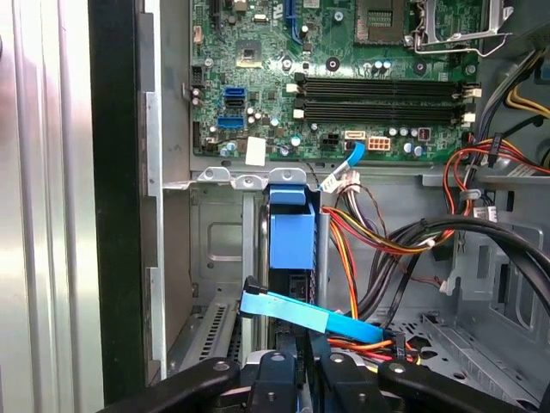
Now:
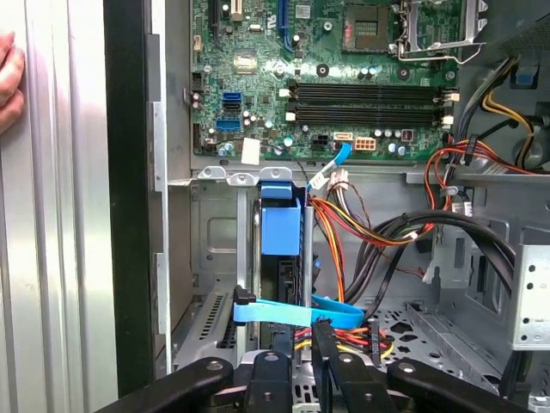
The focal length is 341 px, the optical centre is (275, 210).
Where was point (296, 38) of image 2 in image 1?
[304, 29]
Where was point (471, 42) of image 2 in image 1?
[495, 33]
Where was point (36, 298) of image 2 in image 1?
[23, 309]
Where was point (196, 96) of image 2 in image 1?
[196, 92]
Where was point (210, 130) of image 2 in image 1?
[212, 128]
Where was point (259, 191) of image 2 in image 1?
[266, 195]
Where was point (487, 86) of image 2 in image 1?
[511, 81]
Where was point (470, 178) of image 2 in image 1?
[493, 180]
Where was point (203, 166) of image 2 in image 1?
[203, 167]
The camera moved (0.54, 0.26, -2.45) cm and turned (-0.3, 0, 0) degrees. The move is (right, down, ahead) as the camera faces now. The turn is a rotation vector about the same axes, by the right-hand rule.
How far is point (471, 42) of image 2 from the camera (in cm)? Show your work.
Match in image 1: (495, 33)
Lens distortion: small
Without the rotation = (495, 33) rotated by (0.3, 0, 0) degrees = (496, 31)
Parallax in x = 496 - 471 = 25 px
Pixels from centre = 496 - 275 = 221 px
Depth = (focal length × move right - pixels from centre × move ahead) / parallax = (341 × 0.54 - 221 × (-2.45)) / 25 = (184.14 - (-541.45)) / 25 = 725.59 / 25 = 29.0 cm
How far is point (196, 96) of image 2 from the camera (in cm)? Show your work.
Match in image 1: (196, 92)
Lens distortion: small
Without the rotation = (196, 92) rotated by (0.3, 0, 0) degrees = (196, 90)
Parallax in y = 90 - 96 = -6 px, too small to triangulate
Depth ≈ 31.1 cm
